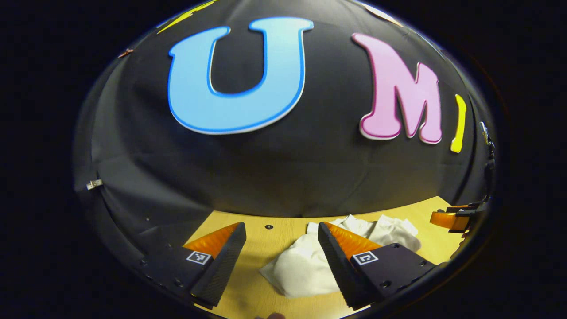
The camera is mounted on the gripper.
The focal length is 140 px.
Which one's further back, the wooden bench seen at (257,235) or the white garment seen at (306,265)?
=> the wooden bench
